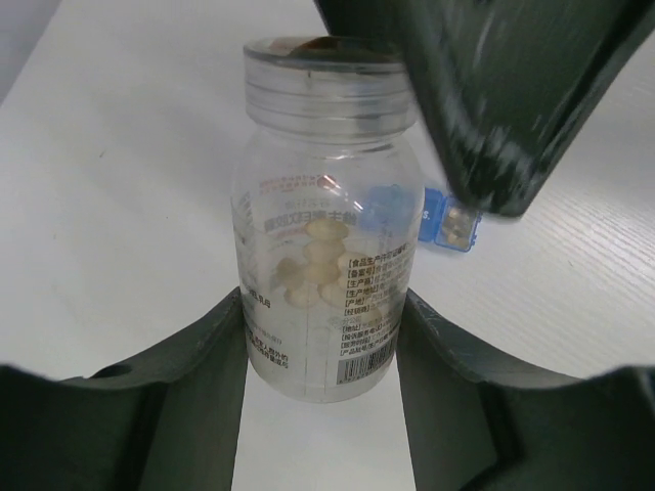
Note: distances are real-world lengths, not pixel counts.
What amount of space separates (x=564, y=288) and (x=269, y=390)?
0.247 metres

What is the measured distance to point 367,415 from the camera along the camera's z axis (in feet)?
1.046

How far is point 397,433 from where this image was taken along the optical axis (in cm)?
31.1

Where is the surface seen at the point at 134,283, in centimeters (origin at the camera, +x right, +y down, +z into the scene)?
(-19.7, 3.5, 39.8)

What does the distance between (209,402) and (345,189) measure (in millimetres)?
59

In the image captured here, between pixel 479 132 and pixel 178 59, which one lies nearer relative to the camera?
pixel 479 132

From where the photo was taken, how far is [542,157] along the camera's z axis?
0.067m

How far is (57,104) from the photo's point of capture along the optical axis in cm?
45.2

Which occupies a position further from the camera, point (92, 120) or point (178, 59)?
point (92, 120)

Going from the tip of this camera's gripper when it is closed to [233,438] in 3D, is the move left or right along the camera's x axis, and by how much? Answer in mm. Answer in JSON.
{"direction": "left", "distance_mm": 26}

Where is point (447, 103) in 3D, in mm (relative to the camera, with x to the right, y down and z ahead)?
(18, -23, 62)

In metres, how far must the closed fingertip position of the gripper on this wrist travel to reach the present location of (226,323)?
0.047

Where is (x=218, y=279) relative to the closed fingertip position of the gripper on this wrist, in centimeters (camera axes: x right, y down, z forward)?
(-10.2, 1.1, 22.0)

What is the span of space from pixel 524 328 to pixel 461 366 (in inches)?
9.63

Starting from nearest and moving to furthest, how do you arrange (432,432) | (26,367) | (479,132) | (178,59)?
1. (479,132)
2. (432,432)
3. (178,59)
4. (26,367)

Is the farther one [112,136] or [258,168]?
[112,136]

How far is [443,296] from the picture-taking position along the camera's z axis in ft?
1.013

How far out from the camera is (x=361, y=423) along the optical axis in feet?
1.049

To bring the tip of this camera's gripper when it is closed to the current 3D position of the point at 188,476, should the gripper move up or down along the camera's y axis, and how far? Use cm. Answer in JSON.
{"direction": "down", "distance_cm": 2.9}

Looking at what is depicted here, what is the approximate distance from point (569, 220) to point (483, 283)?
0.075 metres

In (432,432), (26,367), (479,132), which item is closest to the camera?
(479,132)

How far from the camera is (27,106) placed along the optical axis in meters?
0.467

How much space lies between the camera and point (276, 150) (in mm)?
89

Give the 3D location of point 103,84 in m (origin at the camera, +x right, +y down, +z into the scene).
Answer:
(-0.248, -0.180, 0.433)

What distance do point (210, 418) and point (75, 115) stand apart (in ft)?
1.547

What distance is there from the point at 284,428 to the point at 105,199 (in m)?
0.295

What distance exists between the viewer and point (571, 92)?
0.204 feet
